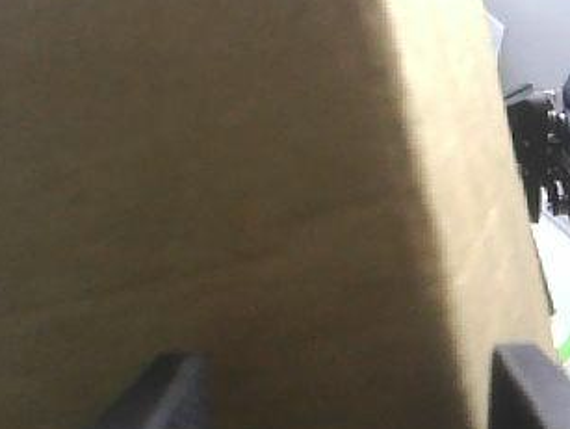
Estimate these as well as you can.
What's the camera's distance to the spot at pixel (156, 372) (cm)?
Roughly 11.0 cm.
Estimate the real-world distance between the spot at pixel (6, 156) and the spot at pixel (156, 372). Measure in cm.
Roughly 3.6 cm.
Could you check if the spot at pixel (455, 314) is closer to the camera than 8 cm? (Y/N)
N.
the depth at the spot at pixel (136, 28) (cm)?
Roughly 11.3 cm.
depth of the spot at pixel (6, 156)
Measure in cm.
Roughly 12.3 cm.
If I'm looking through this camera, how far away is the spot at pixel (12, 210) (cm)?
Roughly 12.5 cm.
